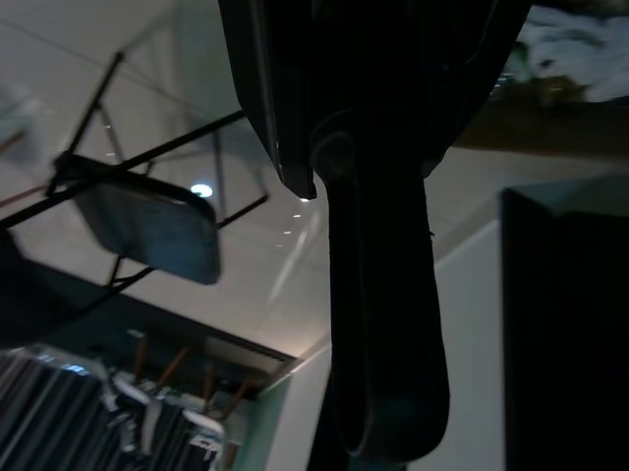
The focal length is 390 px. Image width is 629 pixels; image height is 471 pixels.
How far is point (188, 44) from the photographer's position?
3.015 feet

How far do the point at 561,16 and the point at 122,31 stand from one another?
36.34 inches

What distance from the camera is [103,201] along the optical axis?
0.885 m

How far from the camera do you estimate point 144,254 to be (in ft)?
3.439

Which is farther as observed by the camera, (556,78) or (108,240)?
(108,240)

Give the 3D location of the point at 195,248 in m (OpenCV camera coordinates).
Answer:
(-0.291, 0.016, 0.944)

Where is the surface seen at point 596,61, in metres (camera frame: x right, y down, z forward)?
(0.451, -0.291, 0.622)

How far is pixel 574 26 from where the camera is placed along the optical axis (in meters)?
0.609

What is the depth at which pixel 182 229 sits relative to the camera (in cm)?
89.1

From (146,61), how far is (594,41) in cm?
95.6

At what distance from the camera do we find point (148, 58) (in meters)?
0.976

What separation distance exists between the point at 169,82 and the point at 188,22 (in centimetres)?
19.5

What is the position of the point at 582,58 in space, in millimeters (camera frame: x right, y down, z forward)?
(430, -296, 623)

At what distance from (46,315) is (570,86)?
3.953ft

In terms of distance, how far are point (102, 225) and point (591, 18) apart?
3.528ft

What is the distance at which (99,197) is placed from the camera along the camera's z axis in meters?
0.874

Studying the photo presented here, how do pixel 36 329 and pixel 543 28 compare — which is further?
pixel 36 329

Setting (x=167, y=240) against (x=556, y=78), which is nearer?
(x=556, y=78)

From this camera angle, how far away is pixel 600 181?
3.105 ft

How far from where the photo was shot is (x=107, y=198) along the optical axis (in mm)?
869

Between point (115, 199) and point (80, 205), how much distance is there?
133mm
